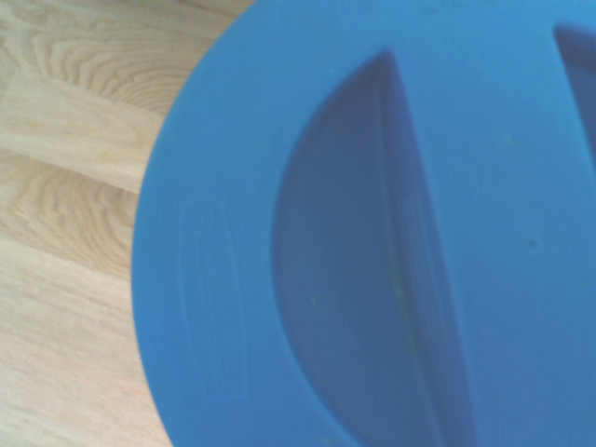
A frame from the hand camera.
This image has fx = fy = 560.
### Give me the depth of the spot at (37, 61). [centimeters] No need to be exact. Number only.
36

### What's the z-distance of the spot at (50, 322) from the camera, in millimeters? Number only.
336

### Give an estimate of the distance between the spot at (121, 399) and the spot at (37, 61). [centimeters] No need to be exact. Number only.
21

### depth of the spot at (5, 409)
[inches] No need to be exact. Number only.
13

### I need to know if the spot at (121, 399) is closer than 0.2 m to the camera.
No.

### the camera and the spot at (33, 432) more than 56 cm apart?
No.

